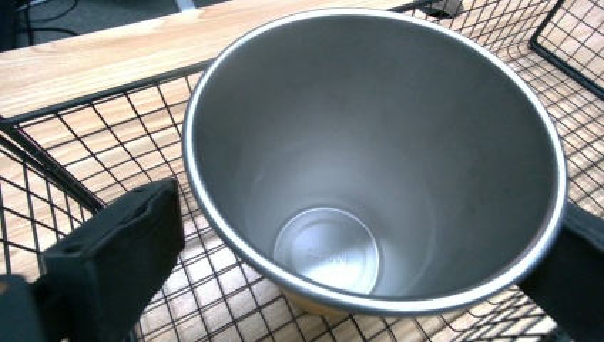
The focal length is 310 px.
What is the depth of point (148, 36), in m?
0.259
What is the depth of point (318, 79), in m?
0.108
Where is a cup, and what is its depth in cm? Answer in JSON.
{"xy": [371, 156], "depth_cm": 13.3}
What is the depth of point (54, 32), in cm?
124.1
